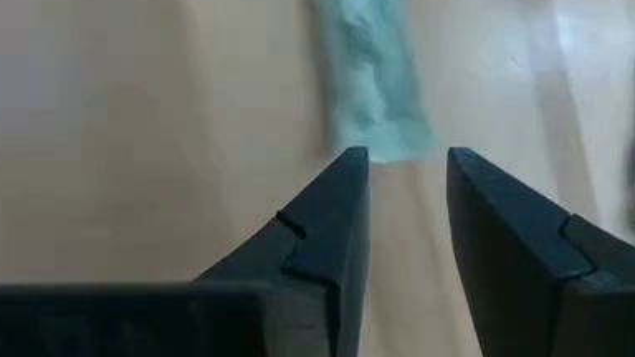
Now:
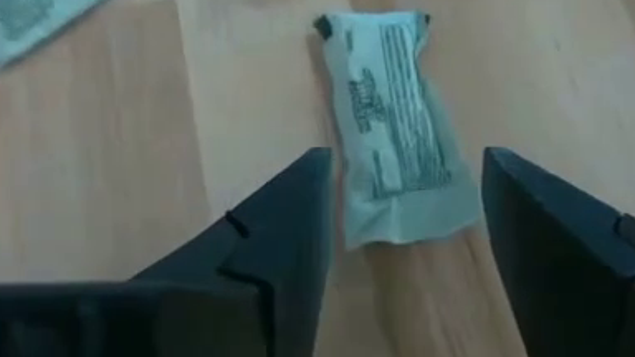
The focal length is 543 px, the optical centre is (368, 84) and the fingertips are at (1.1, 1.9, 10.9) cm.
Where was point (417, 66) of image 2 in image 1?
[396, 20]
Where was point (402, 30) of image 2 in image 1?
out of view
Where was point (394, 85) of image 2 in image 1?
[380, 32]
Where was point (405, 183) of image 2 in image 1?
[384, 117]
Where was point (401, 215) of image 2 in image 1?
[380, 143]
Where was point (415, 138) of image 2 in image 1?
[391, 80]
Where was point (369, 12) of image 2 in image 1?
out of view
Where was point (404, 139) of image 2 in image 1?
[383, 80]
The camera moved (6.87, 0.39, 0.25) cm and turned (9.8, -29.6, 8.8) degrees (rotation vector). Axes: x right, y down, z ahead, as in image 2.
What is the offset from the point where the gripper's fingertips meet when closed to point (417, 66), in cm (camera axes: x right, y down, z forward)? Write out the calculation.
Match in image 1: (396, 20)
Lens distortion: small
Corrected for the turn = (396, 20) rotated by (-9.8, 29.6, -8.8) degrees = (707, 83)
Shift in x = 707 - 417 = 290 px
Pixels from centre = 707 - 368 = 339 px
Depth = (focal length · move right - pixels from centre · move ahead) / shift = (543 · 6.87 - 339 · 0.25) / 290 = (3730.41 - 84.75) / 290 = 3645.66 / 290 = 12.6 cm
Right of the camera = (x - centre x) · depth / focal length = (417 - 368) · 12.6 / 543 = 1.1 cm
Down from the camera = (y - centre y) · depth / focal length = (66 - 84) · 12.6 / 543 = -0.4 cm
From the fingertips = (right, down, depth) - fingertips = (1.1, -0.4, 12.6) - (1.1, 1.9, 10.9) = (0.0, -2.3, 1.7) cm
Between the fingers? no
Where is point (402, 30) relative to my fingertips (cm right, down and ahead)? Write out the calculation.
Match in image 1: out of view, so can't triangulate
Depth ≈ 12.9 cm
Right of the camera = (x - centre x) · depth / focal length = (402 - 368) · 12.9 / 543 = 0.8 cm
Down from the camera = (y - centre y) · depth / focal length = (30 - 84) · 12.9 / 543 = -1.3 cm
From the fingertips = (right, down, depth) - fingertips = (0.8, -1.3, 12.9) - (1.1, 1.9, 10.9) = (-0.3, -3.2, 2.0) cm
Between the fingers? no
